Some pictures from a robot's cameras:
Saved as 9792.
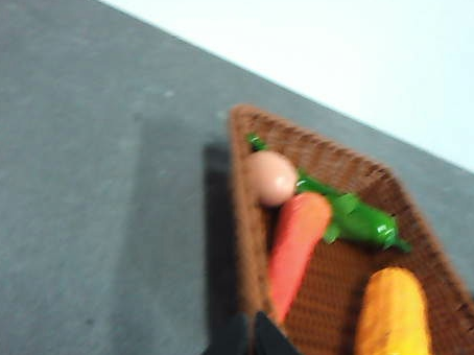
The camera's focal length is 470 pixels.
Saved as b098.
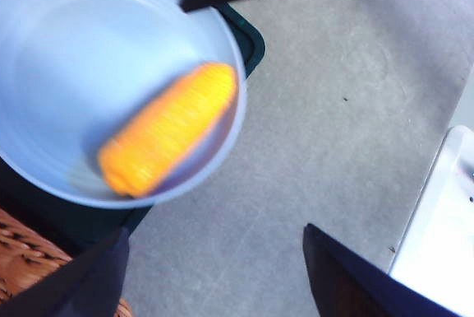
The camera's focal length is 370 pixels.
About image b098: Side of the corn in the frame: left.
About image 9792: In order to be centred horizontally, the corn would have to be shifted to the left.
